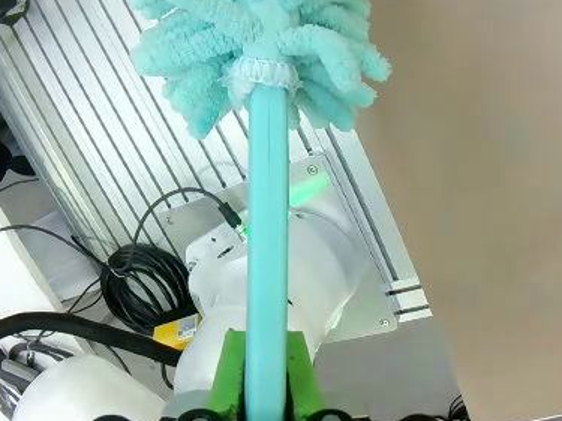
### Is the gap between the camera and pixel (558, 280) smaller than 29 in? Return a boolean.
true

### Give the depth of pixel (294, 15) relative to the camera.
roughly 125 mm

